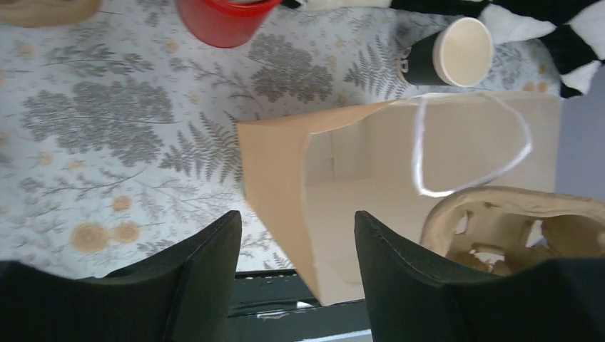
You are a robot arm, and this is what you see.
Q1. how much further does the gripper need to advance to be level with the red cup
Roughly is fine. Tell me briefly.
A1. About 23 centimetres.

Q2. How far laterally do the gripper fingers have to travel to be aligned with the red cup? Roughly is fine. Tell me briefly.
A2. 8 centimetres to the left, more or less.

